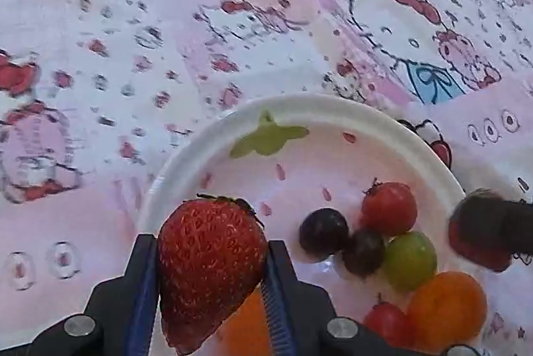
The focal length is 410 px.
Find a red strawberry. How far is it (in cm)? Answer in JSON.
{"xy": [210, 272], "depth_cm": 10.0}
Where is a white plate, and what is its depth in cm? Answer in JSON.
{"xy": [338, 114], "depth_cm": 23.4}
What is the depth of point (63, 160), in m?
0.198
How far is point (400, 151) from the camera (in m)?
0.230
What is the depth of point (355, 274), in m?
0.206
